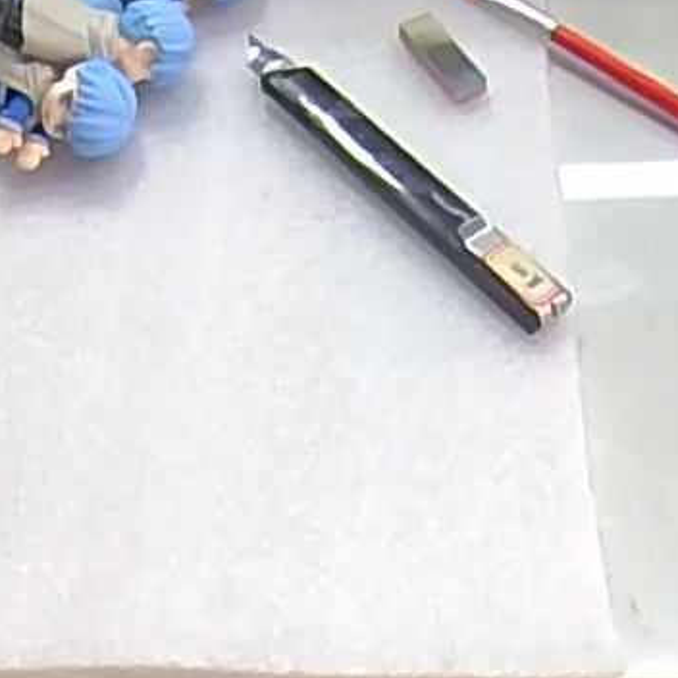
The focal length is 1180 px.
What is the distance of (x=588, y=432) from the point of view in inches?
11.60

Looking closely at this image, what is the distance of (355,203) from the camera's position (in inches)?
13.27

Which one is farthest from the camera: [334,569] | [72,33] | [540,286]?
[72,33]

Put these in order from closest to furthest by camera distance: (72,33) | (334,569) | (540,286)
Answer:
(334,569) → (540,286) → (72,33)

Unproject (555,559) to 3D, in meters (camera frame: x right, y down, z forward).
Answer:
(0.049, 0.049, 0.274)

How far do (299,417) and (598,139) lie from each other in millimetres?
129

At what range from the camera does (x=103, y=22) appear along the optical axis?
1.144ft

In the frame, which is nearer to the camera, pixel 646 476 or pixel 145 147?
pixel 646 476

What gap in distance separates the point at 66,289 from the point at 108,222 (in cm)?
2.6

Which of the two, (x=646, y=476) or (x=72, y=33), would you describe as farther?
(x=72, y=33)

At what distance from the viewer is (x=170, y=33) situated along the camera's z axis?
1.139 ft

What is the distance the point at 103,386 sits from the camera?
1.007 ft

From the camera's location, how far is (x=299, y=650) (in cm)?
25.9

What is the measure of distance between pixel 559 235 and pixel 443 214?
0.034 m

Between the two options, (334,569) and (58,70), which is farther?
(58,70)

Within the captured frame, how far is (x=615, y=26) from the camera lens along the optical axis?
0.386 meters

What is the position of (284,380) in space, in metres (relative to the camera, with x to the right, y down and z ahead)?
(-0.014, 0.010, 0.306)

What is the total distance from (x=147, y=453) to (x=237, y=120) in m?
0.118

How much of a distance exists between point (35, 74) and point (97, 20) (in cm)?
2.5

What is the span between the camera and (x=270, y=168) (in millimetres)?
348

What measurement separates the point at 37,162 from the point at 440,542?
164 mm

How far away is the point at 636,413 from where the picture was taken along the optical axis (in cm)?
29.7

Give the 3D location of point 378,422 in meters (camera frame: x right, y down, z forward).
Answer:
(0.010, 0.020, 0.296)
